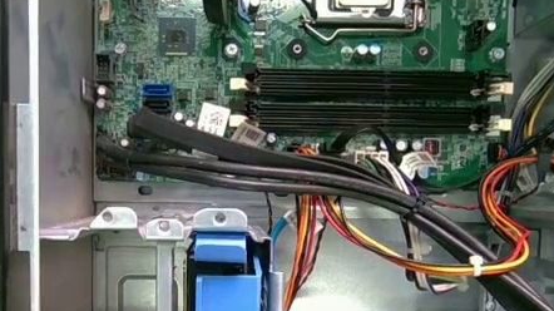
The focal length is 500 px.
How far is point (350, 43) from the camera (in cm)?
29.1
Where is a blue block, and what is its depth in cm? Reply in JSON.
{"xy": [226, 300], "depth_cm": 16.0}
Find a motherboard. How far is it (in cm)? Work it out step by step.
Pixel: (282, 33)
Edges: (97, 40), (505, 50)
Size in the image = sqrt((505 - 97)**2 + (50 - 40)**2) = 408 px
Actual size ~ 24.1 cm
Distance = focal length * actual size / size in the image = 500 * 24.1 / 408 = 29.5 cm
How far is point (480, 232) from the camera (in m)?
0.301
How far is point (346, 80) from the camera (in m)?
0.289
